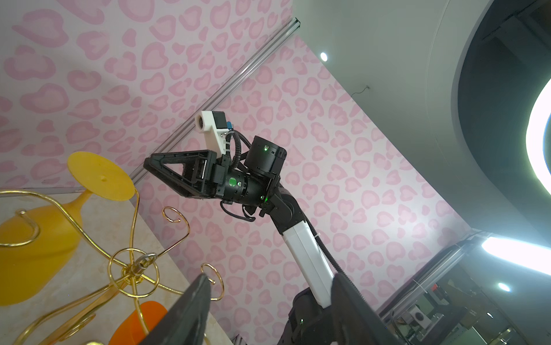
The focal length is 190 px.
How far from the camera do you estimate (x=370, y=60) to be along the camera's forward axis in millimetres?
2089

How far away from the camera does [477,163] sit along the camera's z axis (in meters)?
2.018

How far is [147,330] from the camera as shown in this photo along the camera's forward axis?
10.48 inches

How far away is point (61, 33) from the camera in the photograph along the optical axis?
13.09 inches

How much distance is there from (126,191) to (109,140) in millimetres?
467

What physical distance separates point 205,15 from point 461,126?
2.398 m

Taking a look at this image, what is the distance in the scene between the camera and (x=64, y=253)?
22.0 centimetres

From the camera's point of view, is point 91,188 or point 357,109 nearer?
point 91,188

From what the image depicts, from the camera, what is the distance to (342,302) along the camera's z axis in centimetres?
8.1

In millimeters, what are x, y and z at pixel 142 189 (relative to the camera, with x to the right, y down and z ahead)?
(-568, 69, 808)

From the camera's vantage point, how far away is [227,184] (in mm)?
327

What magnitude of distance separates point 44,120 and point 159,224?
50.1cm

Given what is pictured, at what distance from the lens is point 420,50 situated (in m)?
1.639

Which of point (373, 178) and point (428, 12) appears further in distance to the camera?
point (428, 12)

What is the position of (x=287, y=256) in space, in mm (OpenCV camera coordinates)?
(45, 317, 789)

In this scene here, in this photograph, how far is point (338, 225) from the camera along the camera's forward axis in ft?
2.590

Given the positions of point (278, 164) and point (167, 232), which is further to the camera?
point (167, 232)

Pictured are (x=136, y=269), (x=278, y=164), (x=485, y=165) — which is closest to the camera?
(x=136, y=269)

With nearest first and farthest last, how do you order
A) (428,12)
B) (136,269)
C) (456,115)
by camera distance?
1. (136,269)
2. (428,12)
3. (456,115)

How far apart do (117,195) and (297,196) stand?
25.08 inches

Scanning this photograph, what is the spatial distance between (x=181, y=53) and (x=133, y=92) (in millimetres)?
166

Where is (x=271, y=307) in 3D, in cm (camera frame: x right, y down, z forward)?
(-1.7, 50.5, 77.6)

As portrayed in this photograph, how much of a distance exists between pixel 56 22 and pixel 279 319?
0.985 meters
